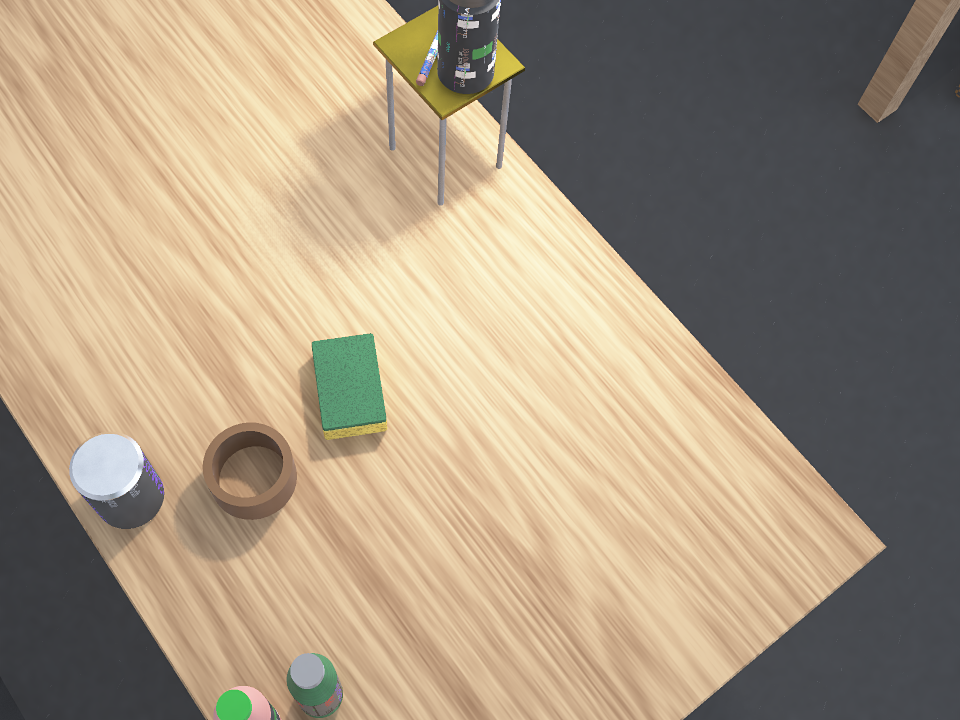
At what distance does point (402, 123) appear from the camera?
1463 millimetres

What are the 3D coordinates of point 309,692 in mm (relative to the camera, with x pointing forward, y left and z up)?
(1035, 158, -308)

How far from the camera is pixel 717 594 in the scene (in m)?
1.22

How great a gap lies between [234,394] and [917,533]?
4.664ft

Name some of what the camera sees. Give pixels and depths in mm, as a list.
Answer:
- sponge (349, 386): 1264 mm
- can (117, 480): 1127 mm

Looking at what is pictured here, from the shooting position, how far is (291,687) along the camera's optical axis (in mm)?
1046

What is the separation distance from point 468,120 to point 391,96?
0.507ft

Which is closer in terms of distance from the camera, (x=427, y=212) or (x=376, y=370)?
(x=376, y=370)

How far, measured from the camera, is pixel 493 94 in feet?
8.25

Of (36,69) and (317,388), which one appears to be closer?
(317,388)

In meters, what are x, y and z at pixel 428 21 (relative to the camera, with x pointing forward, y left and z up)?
(1.282, 0.059, 0.388)

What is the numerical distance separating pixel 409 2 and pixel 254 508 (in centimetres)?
173.5

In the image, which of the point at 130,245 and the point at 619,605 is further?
the point at 130,245

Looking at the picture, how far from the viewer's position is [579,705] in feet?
3.81

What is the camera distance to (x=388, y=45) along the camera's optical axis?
4.148 feet

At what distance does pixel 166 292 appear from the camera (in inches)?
52.85

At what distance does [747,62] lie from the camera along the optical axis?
258.7 centimetres

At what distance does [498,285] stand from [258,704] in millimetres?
577
